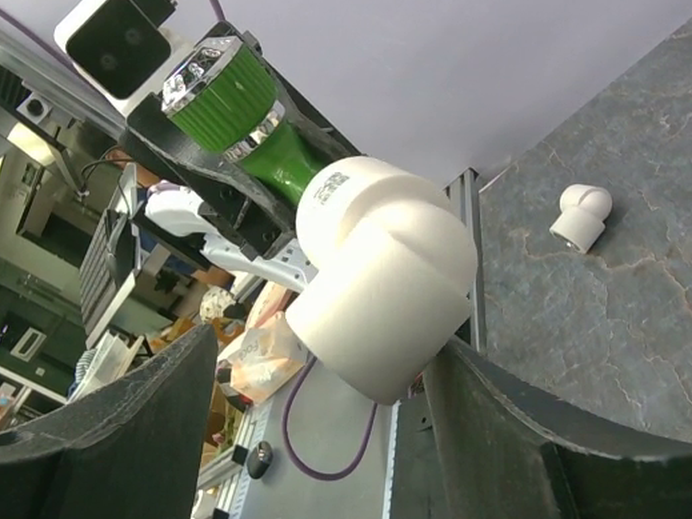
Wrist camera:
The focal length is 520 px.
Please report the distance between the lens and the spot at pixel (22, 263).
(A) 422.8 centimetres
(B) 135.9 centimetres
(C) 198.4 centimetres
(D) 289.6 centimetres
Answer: (A)
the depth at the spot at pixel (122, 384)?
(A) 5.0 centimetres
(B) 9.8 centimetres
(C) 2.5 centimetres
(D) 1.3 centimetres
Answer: (B)
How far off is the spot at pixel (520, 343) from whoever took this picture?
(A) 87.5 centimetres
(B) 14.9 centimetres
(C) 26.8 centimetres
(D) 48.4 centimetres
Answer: (D)
